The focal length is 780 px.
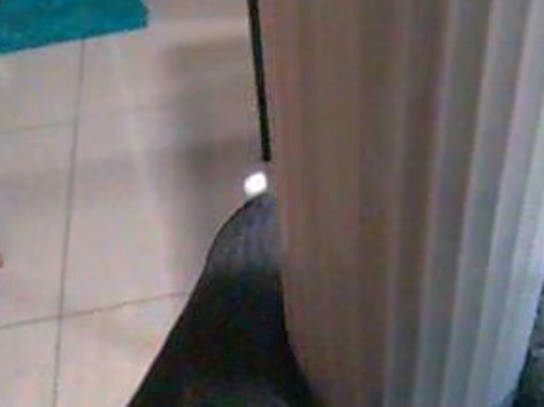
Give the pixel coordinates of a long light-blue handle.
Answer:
(439,102)

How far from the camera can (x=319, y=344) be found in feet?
0.206

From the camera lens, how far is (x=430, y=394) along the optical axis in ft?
0.201

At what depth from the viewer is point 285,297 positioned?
6.5 centimetres

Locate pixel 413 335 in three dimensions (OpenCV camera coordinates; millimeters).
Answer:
(11, 10, 58)

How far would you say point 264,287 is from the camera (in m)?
0.072

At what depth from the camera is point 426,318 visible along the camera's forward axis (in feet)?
0.186

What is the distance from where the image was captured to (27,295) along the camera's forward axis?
3.718 feet

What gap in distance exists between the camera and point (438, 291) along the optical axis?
0.181ft

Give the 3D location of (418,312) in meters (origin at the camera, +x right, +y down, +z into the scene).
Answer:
(0.011, 0.008, 0.056)

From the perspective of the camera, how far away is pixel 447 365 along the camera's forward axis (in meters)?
0.059
